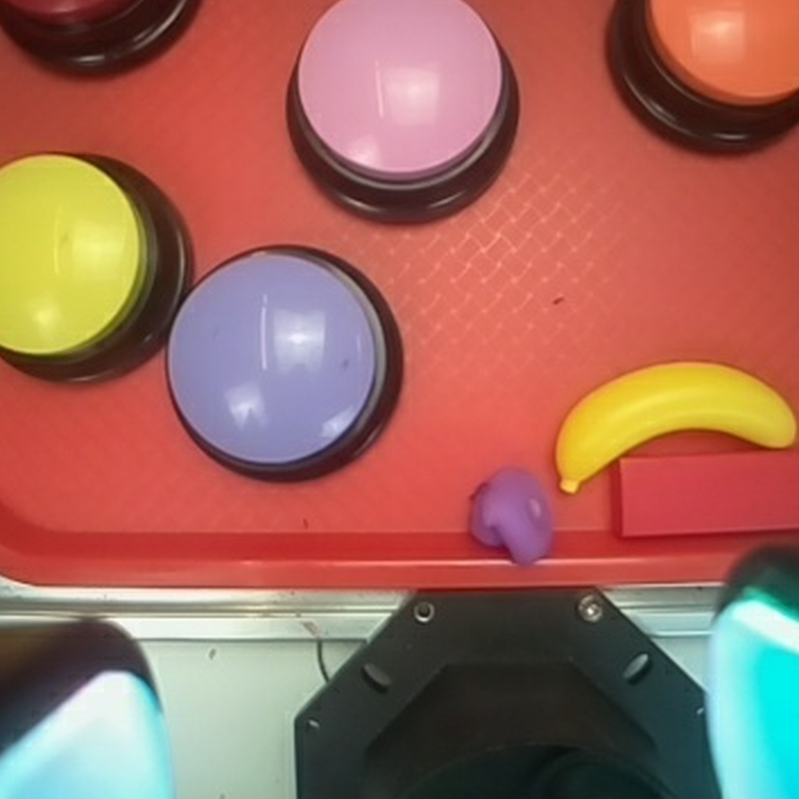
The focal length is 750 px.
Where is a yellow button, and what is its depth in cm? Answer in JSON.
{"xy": [44, 254], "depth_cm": 24.1}
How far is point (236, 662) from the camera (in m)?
0.269
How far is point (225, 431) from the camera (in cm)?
24.0
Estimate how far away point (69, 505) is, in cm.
26.9
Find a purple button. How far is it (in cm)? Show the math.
Position in the image: (281, 356)
Edge pixels: (201, 282), (363, 444)
Size in the image = sqrt((363 - 201)^2 + (444 - 282)^2) = 229 px
Actual size: about 7.5 cm
Depth = focal length * actual size / size in the image = 750 * 7.5 / 229 = 24.6 cm
